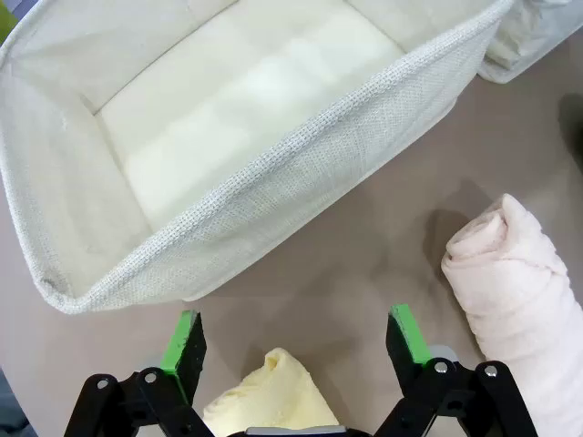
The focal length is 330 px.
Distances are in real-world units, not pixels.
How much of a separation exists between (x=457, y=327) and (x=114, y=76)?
1.203 feet

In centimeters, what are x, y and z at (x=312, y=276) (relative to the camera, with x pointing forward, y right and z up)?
(23.8, 1.6, -3.8)

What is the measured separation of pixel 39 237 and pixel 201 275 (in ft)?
0.31

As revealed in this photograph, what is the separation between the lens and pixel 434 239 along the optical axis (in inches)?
9.02

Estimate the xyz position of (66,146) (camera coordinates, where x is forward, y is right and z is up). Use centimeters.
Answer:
(20.2, -16.7, 5.8)

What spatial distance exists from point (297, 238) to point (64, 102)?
22.9cm

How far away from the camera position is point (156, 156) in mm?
262

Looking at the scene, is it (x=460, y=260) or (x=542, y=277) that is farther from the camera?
(x=460, y=260)

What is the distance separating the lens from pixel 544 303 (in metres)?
0.15

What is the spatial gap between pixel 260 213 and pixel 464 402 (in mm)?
113

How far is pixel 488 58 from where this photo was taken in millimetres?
219

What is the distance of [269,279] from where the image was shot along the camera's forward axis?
241mm

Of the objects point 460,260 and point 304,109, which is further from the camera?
point 304,109

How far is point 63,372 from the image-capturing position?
25.6 cm

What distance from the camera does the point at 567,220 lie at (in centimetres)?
21.4

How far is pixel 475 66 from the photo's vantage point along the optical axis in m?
0.15

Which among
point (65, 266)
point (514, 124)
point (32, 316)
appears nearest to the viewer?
point (65, 266)

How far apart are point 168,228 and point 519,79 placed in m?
0.31

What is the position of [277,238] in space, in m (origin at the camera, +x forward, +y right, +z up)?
(0.219, -0.009, -0.010)

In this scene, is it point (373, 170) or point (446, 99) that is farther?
point (373, 170)

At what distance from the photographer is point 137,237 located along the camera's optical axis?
0.765 feet

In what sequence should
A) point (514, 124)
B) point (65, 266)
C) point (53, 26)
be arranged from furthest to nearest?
point (514, 124)
point (53, 26)
point (65, 266)

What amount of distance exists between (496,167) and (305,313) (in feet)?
0.63
